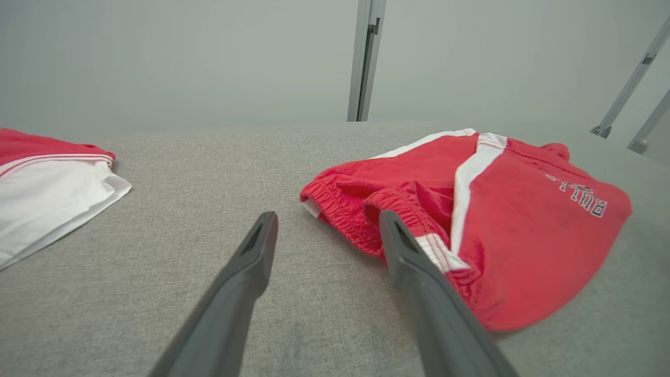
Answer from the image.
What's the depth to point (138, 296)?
Estimated at 15.8cm.

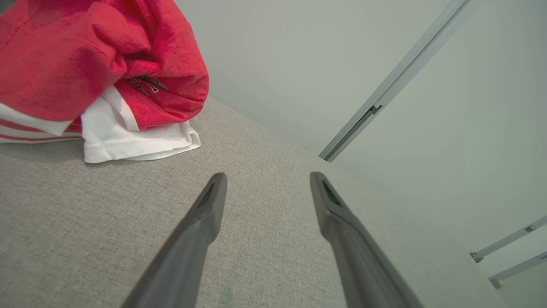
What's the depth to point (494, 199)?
Estimated at 79.7cm.

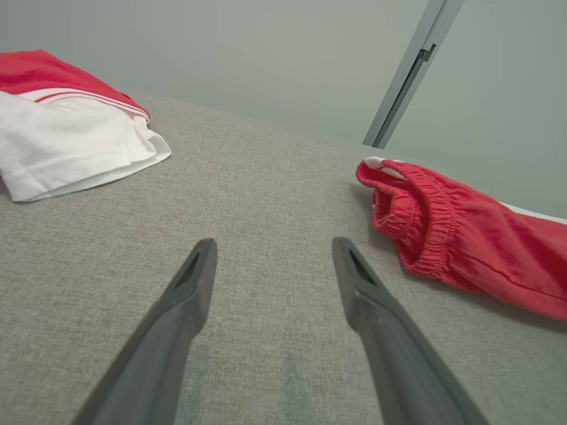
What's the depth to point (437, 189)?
Estimated at 20.6cm.

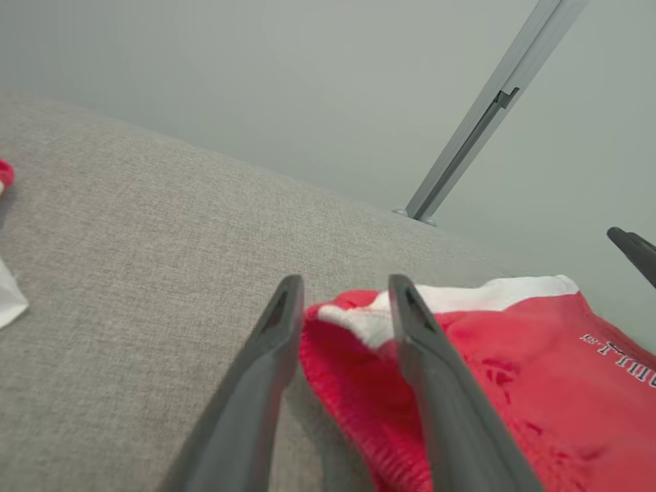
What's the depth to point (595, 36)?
Estimated at 43.2cm.

